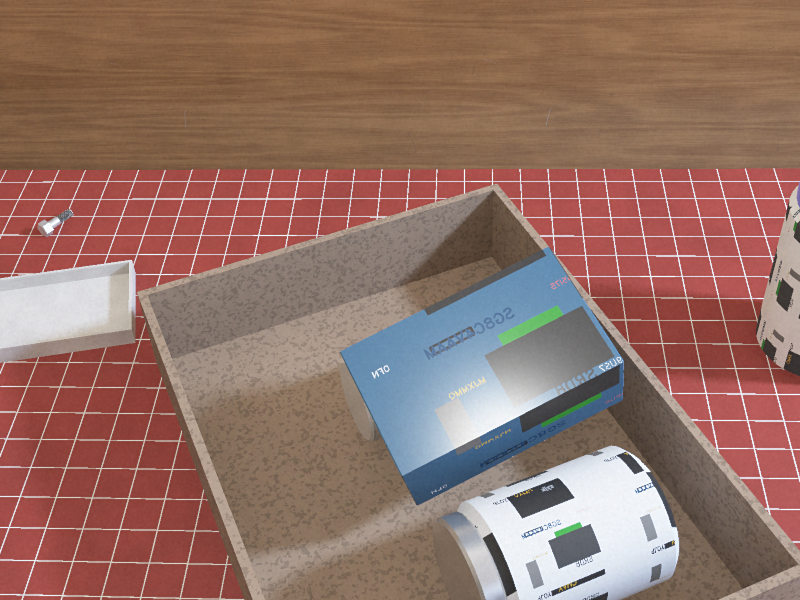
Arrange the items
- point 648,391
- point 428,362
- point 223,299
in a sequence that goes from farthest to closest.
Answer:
1. point 223,299
2. point 648,391
3. point 428,362

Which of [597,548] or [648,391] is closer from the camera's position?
[597,548]

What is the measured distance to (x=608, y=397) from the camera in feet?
2.314

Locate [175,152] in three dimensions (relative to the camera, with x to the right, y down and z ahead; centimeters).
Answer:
(-23.6, -15.5, 115.5)

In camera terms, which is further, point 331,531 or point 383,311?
point 383,311

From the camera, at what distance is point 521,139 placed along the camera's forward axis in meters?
1.123

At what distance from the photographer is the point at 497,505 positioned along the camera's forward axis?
2.136ft

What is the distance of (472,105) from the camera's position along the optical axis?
1.098 m

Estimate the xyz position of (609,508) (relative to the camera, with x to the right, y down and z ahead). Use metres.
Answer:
(0.123, 0.122, 0.646)

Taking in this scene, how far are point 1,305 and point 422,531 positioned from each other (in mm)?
420

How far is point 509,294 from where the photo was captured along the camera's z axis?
2.300 feet

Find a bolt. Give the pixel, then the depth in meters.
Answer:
(53, 223), 0.989 meters

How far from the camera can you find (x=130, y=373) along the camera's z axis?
0.863m

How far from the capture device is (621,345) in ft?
2.499

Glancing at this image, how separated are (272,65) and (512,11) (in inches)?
9.40

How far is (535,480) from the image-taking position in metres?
0.670

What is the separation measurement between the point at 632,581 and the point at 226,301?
0.377 m

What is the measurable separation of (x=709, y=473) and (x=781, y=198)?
0.384m
